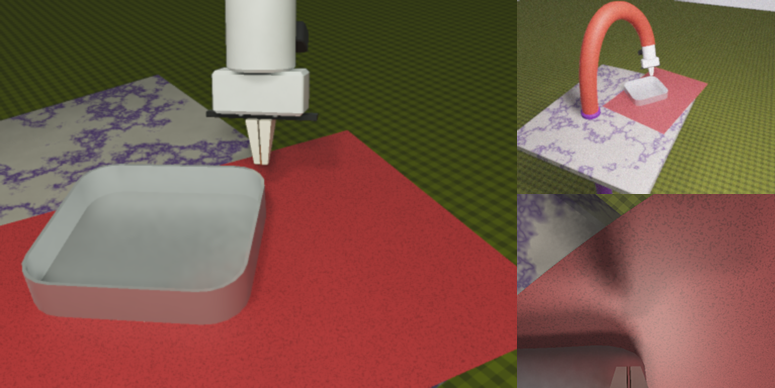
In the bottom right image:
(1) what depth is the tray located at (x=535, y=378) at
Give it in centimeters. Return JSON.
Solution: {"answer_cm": 15}
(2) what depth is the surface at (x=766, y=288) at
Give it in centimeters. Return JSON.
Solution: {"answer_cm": 15}
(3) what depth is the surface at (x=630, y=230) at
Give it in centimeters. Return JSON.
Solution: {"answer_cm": 11}
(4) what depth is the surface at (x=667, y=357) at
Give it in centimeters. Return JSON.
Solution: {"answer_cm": 19}
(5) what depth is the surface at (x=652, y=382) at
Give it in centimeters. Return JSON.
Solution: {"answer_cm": 21}
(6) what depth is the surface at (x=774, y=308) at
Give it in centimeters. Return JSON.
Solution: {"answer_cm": 16}
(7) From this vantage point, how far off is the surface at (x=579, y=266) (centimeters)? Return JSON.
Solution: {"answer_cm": 12}
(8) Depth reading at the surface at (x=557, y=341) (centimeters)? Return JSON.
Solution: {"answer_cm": 16}
